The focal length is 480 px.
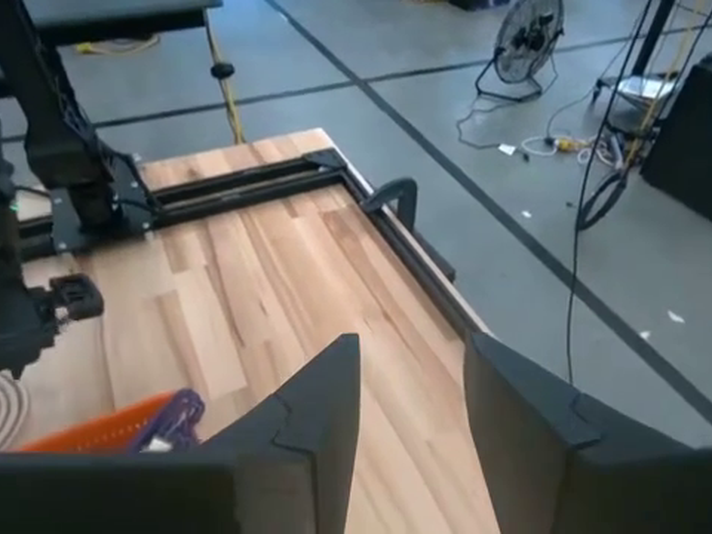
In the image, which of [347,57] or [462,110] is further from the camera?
[347,57]

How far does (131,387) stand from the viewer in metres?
0.529

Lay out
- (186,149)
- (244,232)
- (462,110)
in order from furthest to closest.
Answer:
(462,110)
(186,149)
(244,232)

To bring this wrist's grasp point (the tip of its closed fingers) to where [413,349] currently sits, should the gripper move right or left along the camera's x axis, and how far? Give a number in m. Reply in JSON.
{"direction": "right", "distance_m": 0.055}

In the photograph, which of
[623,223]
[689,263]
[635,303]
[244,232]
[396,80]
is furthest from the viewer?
[396,80]

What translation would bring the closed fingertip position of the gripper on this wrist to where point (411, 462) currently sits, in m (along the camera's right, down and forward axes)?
(0.042, 0.175, 0.367)

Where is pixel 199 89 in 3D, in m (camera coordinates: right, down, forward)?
(-0.901, -1.024, 2.808)

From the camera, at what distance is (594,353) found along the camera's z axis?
1.588 meters

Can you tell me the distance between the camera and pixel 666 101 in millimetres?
2477

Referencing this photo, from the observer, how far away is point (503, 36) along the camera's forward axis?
109.86 inches

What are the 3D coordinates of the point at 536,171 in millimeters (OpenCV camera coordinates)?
(895, -475, 2358)

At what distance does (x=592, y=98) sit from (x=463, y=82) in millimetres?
802

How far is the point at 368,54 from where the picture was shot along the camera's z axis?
3.350 m

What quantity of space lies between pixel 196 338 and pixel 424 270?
0.997 feet

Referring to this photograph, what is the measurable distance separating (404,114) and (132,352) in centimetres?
243.9

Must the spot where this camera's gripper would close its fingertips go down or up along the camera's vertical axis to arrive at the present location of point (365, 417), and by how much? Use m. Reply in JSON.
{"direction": "down", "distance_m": 0.141}

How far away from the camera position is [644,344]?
5.314 ft

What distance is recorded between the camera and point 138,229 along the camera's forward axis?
68.4cm

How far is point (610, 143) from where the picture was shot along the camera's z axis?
2506 mm

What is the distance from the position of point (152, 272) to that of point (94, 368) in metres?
0.152

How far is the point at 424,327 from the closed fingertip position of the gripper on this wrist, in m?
0.497

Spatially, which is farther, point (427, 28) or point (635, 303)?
point (427, 28)

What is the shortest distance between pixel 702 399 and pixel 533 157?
1.395 metres

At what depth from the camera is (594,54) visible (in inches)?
136.80

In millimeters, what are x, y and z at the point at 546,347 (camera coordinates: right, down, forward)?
(646, 273, 1603)

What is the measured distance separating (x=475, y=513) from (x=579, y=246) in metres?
1.759

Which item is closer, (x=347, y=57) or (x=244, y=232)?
(x=244, y=232)
